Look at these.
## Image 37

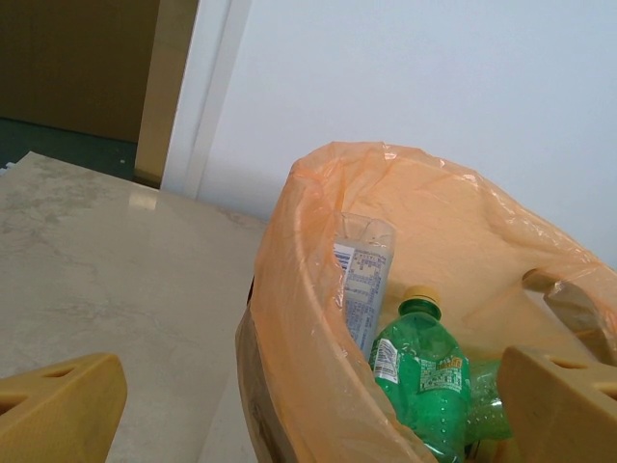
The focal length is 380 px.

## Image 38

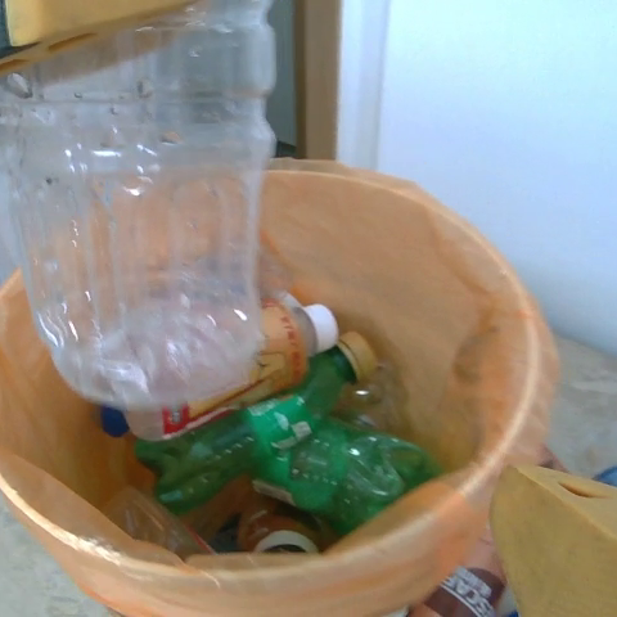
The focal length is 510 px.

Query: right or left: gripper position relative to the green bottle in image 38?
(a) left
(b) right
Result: b
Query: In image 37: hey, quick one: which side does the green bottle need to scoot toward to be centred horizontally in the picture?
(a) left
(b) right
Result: a
